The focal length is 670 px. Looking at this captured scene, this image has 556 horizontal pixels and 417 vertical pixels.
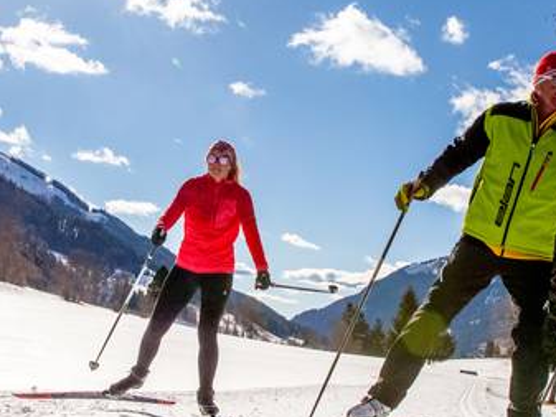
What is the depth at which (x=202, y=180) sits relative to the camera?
5981mm

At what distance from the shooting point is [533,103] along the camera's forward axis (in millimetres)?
3918

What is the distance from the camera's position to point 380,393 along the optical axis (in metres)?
4.11

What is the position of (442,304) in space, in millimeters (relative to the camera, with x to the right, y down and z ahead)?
(996, 569, 4053)

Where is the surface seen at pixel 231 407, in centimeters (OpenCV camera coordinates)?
(-43, 187, 645)

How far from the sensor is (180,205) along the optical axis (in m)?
6.10

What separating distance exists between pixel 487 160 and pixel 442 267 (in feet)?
2.44

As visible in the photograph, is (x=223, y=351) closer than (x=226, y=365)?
No

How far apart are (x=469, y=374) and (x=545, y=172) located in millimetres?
48842

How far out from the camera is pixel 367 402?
4112mm

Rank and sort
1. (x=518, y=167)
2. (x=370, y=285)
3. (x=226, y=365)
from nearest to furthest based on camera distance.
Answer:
(x=518, y=167), (x=370, y=285), (x=226, y=365)

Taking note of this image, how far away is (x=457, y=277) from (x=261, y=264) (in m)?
2.55

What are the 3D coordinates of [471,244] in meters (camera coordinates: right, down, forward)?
(1.16, 0.21, 4.01)

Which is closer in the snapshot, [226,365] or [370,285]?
[370,285]

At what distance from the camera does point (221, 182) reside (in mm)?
5979

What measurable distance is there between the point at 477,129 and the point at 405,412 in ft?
17.8

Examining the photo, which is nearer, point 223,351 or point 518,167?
point 518,167

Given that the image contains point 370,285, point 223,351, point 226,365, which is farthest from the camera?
point 223,351

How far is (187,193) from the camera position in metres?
6.04

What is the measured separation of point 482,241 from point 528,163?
53cm

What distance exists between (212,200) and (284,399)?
324cm

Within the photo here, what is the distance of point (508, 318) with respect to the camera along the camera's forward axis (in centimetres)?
2280

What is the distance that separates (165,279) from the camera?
614 centimetres
